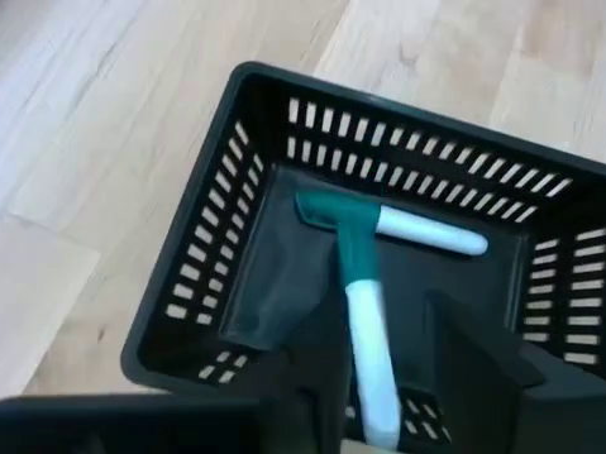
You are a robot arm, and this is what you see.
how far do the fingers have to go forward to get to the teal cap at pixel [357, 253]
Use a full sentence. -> Only counting the approach direction, the teal cap at pixel [357, 253] is forward of the fingertip plane by 2.0 inches.
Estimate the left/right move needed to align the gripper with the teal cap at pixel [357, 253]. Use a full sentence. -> Measured left/right from the fingertips, the teal cap at pixel [357, 253] sits 0.2 inches left.
